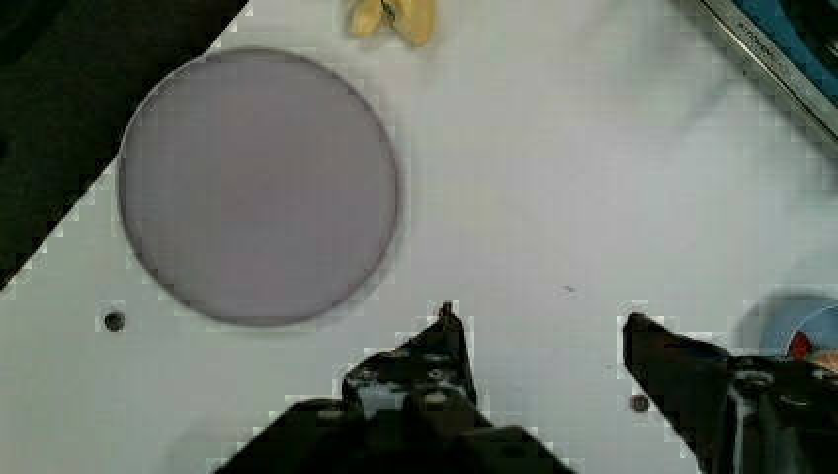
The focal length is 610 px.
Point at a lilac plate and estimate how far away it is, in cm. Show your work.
Pixel: (255, 186)
Endpoints: (258, 48), (258, 324)
Apparent size = 324 − 48 = 276 px
Physical size ≈ 23.4 cm
Depth = focal length × physical size / apparent size = 610 × 23.4 / 276 = 51.7 cm
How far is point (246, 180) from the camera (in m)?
0.51
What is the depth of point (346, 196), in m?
0.52
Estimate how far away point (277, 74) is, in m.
0.51
